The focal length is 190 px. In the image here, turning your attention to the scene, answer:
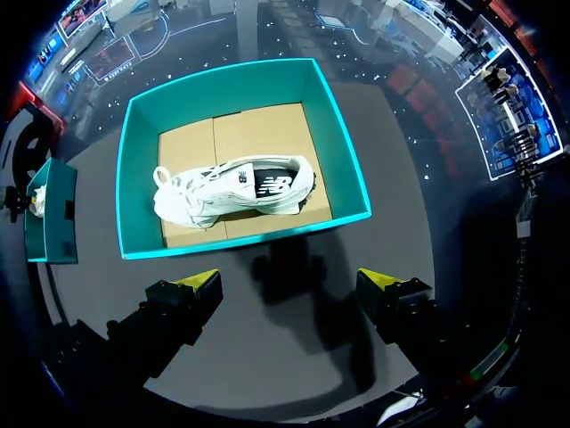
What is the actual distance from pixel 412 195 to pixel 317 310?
1.187 ft

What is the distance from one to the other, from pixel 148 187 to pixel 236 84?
0.875ft

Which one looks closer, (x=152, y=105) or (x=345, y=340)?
(x=152, y=105)

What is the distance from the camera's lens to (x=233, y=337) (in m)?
0.31

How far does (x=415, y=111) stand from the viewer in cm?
47.5

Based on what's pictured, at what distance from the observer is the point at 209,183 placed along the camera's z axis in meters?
0.27

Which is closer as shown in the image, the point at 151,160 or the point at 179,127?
the point at 151,160

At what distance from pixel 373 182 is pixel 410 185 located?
12.0 centimetres

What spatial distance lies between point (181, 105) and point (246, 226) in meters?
0.29

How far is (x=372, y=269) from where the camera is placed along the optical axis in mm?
367

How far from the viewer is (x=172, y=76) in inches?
15.58

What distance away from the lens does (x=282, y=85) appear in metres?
0.33

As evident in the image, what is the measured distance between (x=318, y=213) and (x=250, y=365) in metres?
0.37

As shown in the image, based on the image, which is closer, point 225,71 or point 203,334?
point 225,71

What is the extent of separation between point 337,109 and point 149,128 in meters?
0.39

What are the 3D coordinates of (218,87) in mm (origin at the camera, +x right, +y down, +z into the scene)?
(-136, -227, 295)

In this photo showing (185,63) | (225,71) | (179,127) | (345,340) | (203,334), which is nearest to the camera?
(225,71)

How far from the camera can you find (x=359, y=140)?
1.371 ft

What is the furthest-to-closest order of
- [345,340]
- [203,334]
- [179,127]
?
[179,127], [345,340], [203,334]

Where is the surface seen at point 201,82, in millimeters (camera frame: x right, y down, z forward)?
(-161, -227, 267)

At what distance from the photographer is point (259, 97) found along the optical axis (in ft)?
1.17

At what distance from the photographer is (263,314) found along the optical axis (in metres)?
0.33

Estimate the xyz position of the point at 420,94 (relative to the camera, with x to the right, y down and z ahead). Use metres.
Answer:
(0.508, -0.426, 0.502)
